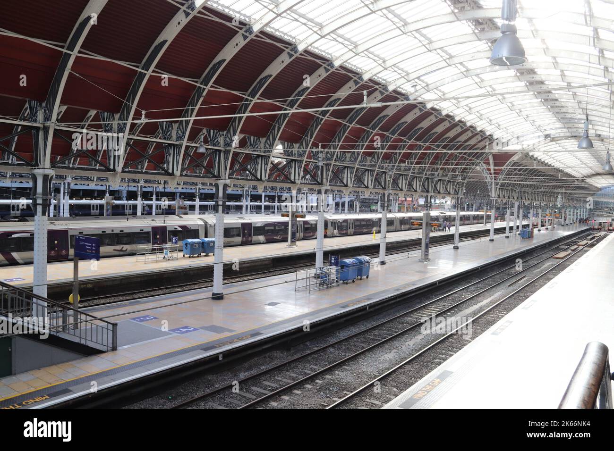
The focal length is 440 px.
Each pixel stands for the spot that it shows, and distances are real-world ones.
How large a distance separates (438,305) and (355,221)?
2331 centimetres

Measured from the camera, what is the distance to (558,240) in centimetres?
5831

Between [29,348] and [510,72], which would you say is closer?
[29,348]

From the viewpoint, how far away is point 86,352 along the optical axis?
11203 mm

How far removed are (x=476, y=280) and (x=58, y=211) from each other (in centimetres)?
2829

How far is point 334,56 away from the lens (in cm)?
1848

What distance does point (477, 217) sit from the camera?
248 ft

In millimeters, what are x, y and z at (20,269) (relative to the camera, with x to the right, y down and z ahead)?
(-12907, 1969, 19781)

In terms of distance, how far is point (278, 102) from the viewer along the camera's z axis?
62.6ft

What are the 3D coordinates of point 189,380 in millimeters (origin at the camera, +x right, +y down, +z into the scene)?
(-2955, 3890, 11008)

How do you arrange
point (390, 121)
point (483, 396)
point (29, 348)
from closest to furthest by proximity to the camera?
point (483, 396) < point (29, 348) < point (390, 121)

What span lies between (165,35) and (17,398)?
34.0 ft

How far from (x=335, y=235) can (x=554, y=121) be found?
19.7m

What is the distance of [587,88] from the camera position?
75.3 ft

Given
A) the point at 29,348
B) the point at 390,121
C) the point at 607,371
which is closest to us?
the point at 607,371

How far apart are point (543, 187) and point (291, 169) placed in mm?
57831

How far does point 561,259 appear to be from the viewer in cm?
3994

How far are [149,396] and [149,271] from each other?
11.8 m

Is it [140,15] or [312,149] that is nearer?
[140,15]

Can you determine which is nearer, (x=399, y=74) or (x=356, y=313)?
(x=356, y=313)

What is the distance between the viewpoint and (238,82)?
17.0 m

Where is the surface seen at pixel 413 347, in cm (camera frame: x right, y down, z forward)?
(355, 407, 1459)

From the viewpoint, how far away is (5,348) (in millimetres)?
9820
